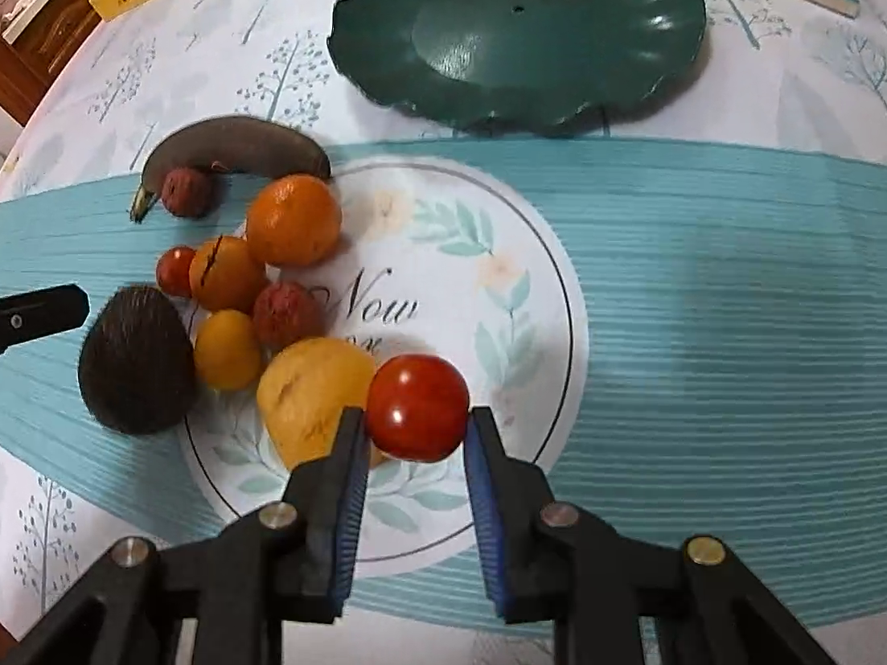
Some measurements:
Along the viewing direction, how far away is the dark brown banana in m? Answer in JSON. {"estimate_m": 0.256}
Would the small red tomato make it through a 0.05 meters-wide passage? Answer in JSON. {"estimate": true}
Which of the yellow citrus and the small red tomato is at the greater distance from the camera? Answer in JSON. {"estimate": "yellow citrus"}
camera to the green scalloped plate distance pls
(in m) Answer in JSON. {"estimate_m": 0.272}
